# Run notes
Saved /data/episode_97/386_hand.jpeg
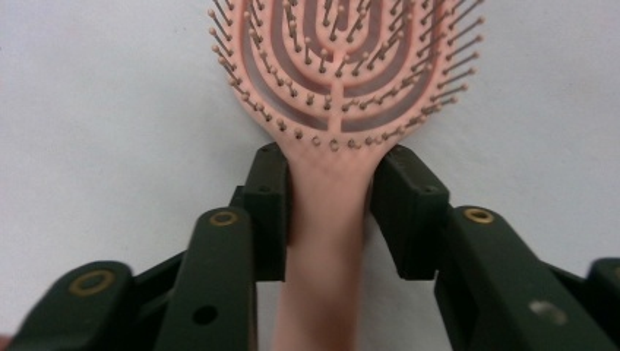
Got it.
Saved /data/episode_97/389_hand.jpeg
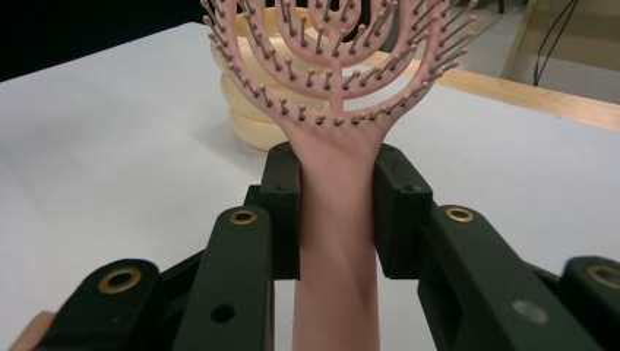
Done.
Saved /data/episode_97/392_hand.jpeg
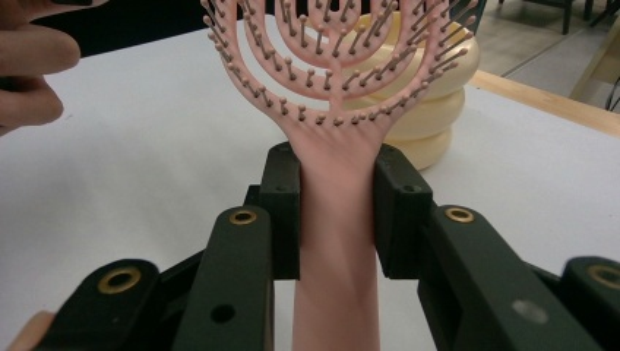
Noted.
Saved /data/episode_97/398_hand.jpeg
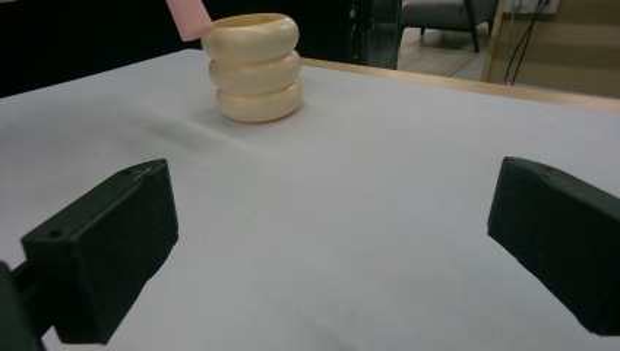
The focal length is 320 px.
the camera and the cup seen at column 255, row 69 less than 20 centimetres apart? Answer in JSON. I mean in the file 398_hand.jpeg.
{"result": false}
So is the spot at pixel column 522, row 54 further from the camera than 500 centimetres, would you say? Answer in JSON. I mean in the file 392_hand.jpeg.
{"result": false}
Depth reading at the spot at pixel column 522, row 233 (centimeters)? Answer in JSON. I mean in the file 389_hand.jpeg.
{"result_cm": 21.0}
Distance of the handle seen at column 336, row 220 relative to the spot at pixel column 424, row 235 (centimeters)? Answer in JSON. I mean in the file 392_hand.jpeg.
{"result_cm": 2.3}
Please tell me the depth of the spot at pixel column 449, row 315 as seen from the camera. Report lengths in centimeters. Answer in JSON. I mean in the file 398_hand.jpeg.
{"result_cm": 15.5}
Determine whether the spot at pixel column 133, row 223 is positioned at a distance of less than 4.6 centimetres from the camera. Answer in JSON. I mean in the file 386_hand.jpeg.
{"result": false}
